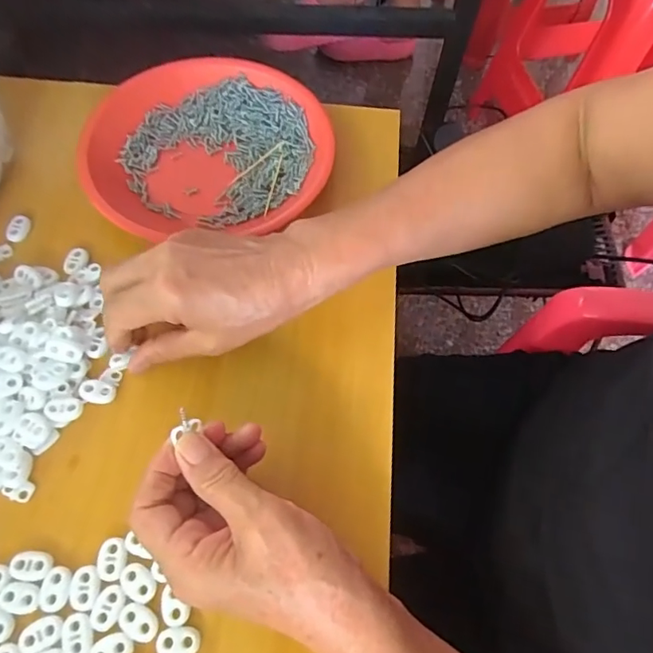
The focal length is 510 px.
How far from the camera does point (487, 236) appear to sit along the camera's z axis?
0.358m

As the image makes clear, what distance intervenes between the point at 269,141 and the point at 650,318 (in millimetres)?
351

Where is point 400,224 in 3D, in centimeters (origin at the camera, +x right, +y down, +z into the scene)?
(4.7, -6.5, 32.6)

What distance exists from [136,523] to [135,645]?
0.080m

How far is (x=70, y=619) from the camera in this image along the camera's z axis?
27.7cm

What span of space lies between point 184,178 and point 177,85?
0.096 metres

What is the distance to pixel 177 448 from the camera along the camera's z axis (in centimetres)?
26.5

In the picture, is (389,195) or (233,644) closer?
(233,644)

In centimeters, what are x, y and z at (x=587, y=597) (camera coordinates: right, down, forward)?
(13.6, 14.1, 26.6)

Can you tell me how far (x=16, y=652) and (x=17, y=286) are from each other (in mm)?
226

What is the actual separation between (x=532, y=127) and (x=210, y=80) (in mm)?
276

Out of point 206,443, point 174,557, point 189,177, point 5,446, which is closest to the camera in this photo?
point 174,557

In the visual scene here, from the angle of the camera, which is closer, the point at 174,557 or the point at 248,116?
the point at 174,557

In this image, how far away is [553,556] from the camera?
0.305 meters

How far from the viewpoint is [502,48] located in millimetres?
1132

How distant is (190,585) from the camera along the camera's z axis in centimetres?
23.3

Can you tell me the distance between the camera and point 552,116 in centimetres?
33.1

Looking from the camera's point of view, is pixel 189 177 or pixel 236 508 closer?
pixel 236 508

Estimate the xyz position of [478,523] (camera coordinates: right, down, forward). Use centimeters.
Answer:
(11.7, 15.2, 39.4)

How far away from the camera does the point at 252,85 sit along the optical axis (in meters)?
0.449

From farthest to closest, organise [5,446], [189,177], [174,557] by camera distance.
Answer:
[189,177]
[5,446]
[174,557]

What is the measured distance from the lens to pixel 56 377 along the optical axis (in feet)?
1.068

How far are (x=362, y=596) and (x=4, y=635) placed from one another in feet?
0.638
